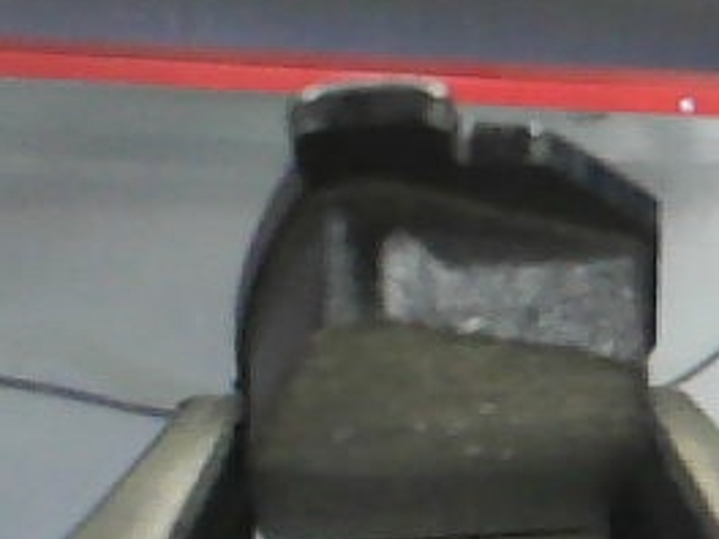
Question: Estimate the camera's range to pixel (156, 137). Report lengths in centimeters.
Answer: 174.0

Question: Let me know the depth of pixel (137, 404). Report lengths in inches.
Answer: 58.3

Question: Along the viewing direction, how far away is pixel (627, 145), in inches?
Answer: 64.5

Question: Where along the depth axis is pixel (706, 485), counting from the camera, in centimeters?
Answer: 9.8

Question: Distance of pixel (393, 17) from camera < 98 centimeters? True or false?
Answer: true

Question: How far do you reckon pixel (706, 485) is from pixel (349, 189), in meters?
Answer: 0.037

